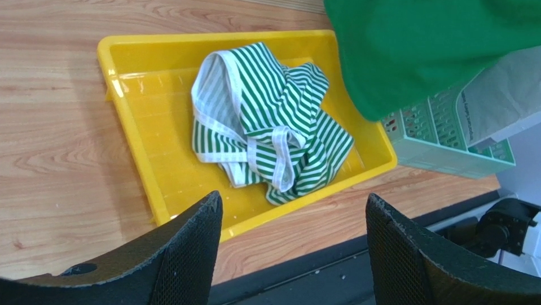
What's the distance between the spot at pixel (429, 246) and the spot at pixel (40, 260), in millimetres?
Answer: Somewhere around 377 mm.
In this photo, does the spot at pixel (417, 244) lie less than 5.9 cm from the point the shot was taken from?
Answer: no
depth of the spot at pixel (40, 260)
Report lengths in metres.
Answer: I'd estimate 0.355 m.
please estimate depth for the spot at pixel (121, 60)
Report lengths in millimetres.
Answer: Looks like 430 mm.
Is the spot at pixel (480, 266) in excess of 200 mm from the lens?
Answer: no
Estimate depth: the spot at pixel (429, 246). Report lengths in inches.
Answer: Around 3.5 in.
